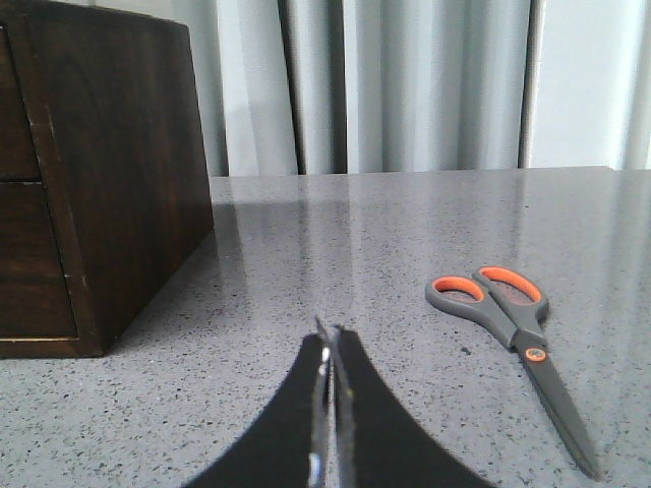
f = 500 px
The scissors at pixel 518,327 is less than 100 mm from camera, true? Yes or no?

no

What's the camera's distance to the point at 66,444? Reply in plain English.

I'd estimate 244 mm.

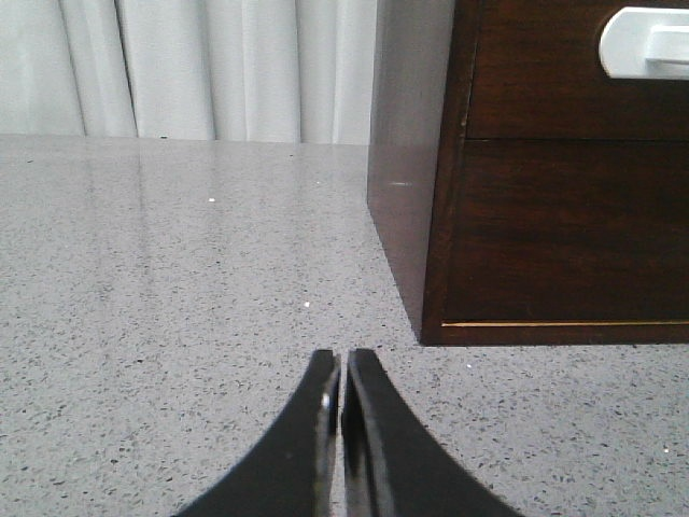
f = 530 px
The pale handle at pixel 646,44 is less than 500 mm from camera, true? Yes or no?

yes

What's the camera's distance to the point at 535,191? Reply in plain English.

I'd estimate 261 mm.

